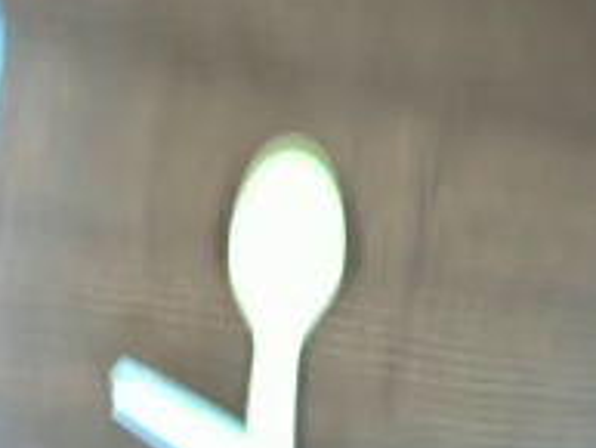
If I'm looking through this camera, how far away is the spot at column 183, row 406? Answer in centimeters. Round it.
~31 centimeters

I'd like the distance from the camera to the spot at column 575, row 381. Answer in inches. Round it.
~12 inches

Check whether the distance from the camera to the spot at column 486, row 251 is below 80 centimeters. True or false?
true

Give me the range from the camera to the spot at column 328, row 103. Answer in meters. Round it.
~0.32 meters

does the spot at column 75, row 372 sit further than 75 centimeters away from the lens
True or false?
false

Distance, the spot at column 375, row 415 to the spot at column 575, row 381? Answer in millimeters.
~64 millimeters

